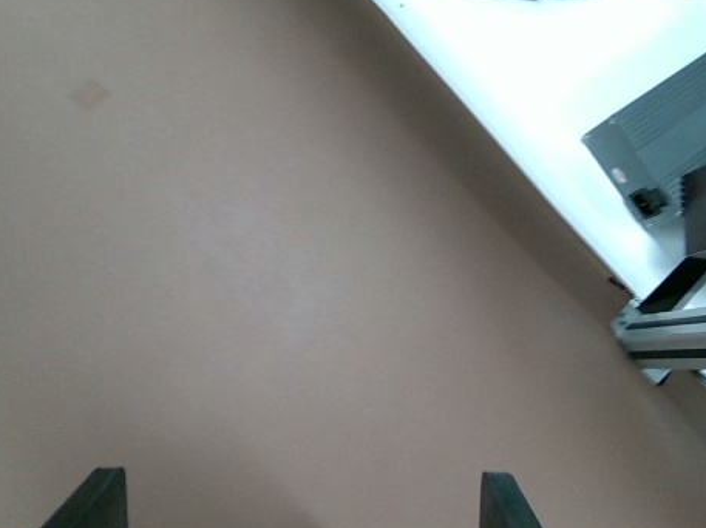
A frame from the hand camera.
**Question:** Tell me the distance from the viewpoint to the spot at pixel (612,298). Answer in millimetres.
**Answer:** Roughly 588 millimetres.

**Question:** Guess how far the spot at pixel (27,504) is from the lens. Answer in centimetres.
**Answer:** 48.1 centimetres, roughly.

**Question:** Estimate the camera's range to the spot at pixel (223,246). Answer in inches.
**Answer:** About 21.2 inches from the camera.

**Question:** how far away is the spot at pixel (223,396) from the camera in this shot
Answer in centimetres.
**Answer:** Close to 51.9 centimetres.

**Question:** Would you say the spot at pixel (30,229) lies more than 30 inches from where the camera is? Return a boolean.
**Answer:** false

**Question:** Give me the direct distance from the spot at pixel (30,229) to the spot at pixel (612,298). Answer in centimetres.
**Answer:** approx 54.4 centimetres

